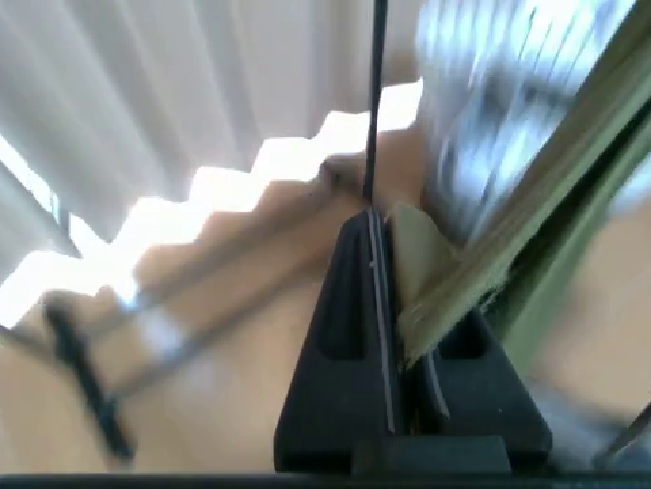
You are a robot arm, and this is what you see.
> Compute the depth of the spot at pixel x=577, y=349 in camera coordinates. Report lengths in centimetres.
approximately 91.0 cm
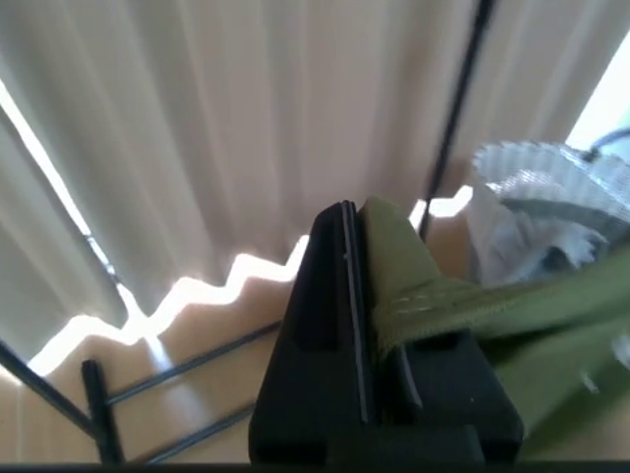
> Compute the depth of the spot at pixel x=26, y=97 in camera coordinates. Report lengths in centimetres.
approximately 63.6 cm
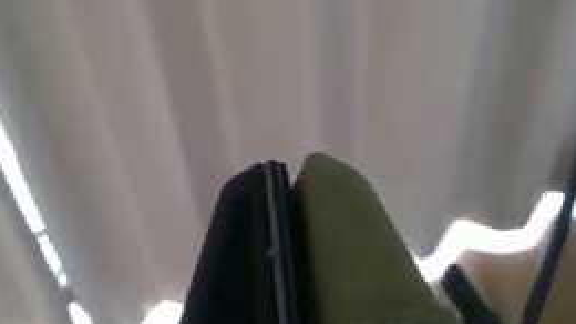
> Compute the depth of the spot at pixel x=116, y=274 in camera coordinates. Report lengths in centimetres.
approximately 105.6 cm
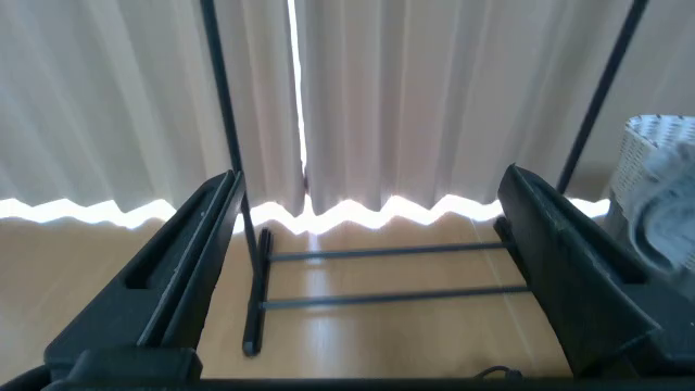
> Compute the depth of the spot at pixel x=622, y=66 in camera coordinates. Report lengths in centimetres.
approximately 88.6 cm
